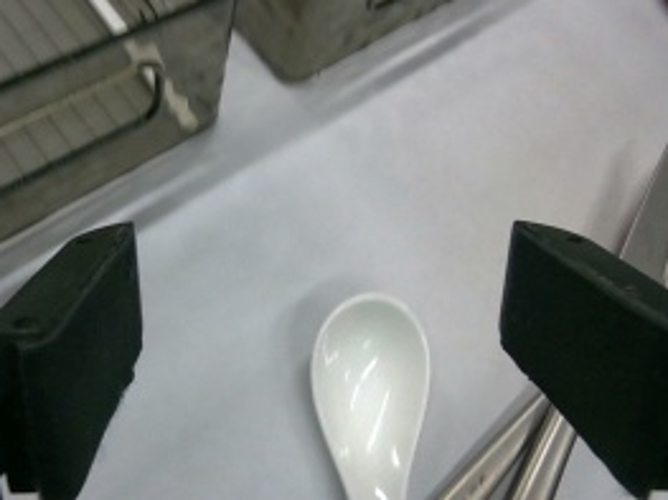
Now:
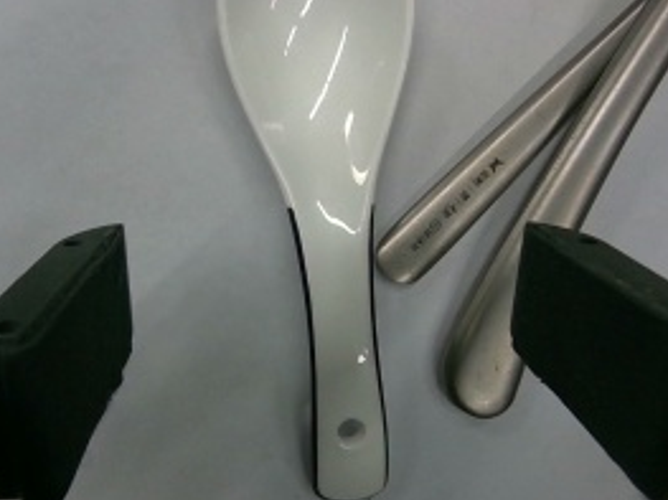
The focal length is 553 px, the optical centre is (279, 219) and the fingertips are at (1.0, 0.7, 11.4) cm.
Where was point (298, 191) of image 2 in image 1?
[357, 494]
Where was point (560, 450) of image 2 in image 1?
out of view
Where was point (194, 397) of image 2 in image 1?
out of view
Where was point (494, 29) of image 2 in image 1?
[474, 380]
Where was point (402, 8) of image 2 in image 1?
[421, 367]
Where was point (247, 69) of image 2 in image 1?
[329, 410]
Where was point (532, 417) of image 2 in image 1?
out of view
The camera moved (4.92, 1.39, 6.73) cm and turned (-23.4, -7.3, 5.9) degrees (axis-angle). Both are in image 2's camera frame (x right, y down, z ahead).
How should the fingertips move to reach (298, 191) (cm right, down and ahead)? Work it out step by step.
Match in image 1: (357, 494)
Lens distortion: small
Without the rotation = (357, 494) rotated by (23.4, 7.3, -5.9) degrees = (434, 240)
Disparity in x = 434 − 298 = 136 px
Pixels from centre = 434 − 279 = 155 px
Depth = (focal length × move right − pixels from centre × move ahead) / disparity = (553 × 4.92 − 155 × 6.73) / 136 = (2720.76 − 1043.15) / 136 = 1677.61 / 136 = 12.3 cm
Right of the camera = (x − centre x) × depth / focal length = (298 − 279) × 12.3 / 553 = 0.4 cm
Down from the camera = (y − centre y) × depth / focal length = (191 − 219) × 12.3 / 553 = -0.6 cm
Offset = (right, down, depth) − fingertips = (0.4, -0.6, 12.3) − (1.0, 0.7, 11.4) = (-0.6, -1.3, 0.9) cm
Would closing now pinch that exact spot? maybe
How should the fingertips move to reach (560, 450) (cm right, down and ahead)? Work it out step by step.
Match in image 1: out of view, so can't triangulate
Depth by eye ≈ 13.3 cm
Right of the camera = (x − centre x) × depth / focal length = (560 − 279) × 13.3 / 553 = 6.8 cm
Down from the camera = (y − centre y) × depth / focal length = (450 − 219) × 13.3 / 553 = 5.6 cm
Offset = (right, down, depth) − fingertips = (6.8, 5.6, 13.3) − (1.0, 0.7, 11.4) = (5.8, 4.9, 1.9) cm
Would closing now pinch that exact spot? no
